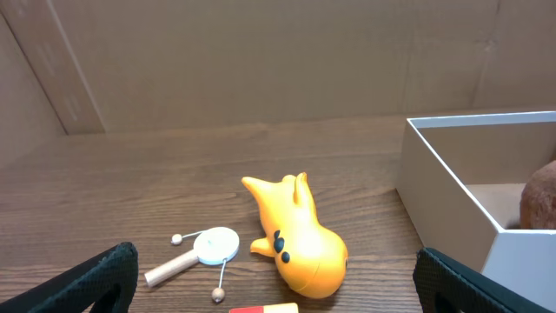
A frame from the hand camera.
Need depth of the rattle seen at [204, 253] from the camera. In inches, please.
~11.8 inches
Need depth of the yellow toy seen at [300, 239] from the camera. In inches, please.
~9.5 inches
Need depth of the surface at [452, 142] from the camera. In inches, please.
~13.5 inches
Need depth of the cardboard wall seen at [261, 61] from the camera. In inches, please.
~21.5 inches
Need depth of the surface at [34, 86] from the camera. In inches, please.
~23.0 inches
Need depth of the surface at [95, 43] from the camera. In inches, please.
~21.1 inches
